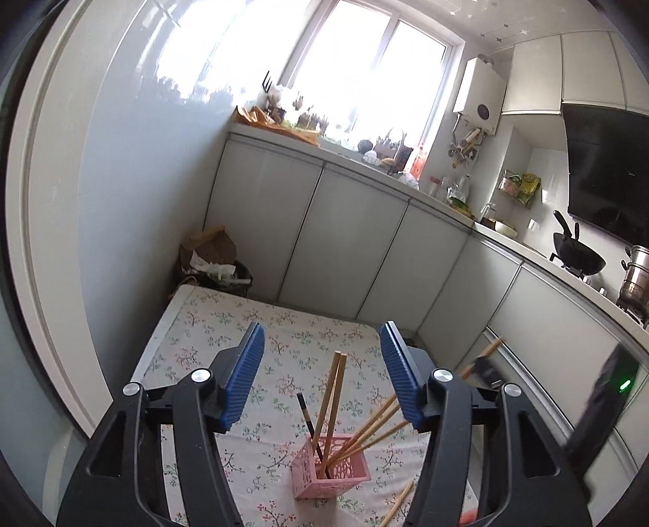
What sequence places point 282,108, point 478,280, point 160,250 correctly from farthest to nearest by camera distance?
point 282,108
point 478,280
point 160,250

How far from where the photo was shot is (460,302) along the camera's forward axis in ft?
3.508

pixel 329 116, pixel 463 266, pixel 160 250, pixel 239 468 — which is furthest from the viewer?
pixel 329 116

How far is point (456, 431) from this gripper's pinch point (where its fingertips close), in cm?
8.9

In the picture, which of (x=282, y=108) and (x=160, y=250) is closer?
(x=160, y=250)

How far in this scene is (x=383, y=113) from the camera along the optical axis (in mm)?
1433

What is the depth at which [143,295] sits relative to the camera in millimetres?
512

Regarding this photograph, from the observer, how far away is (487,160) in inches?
53.16

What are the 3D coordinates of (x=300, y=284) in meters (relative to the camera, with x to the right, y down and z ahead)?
(-0.107, 0.084, 1.101)

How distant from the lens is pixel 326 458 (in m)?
0.253

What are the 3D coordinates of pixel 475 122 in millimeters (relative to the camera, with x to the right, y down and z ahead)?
(1023, -973, 1260)

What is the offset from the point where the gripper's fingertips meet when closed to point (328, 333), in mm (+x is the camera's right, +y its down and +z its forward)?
(10, 144, 513)

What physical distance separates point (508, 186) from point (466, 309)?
2.855ft

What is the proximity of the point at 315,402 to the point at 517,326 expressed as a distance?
2.642 ft

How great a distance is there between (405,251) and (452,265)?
0.998ft

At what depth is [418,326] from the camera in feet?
4.318

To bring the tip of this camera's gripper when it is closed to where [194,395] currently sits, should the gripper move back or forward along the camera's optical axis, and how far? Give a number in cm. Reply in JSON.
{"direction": "back", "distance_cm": 6.8}

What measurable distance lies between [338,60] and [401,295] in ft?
5.103

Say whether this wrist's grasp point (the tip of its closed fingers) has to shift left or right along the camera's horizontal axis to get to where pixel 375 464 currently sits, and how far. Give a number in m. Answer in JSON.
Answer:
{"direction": "right", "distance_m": 0.089}

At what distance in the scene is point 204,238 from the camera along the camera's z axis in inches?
30.99

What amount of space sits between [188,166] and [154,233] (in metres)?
0.210

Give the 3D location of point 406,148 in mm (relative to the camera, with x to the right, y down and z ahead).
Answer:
(524, -751, 1425)

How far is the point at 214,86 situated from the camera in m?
0.496

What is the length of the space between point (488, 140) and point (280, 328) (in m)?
1.811

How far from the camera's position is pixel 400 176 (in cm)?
136.7

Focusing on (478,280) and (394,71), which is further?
(394,71)

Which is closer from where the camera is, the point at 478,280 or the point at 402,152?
the point at 478,280
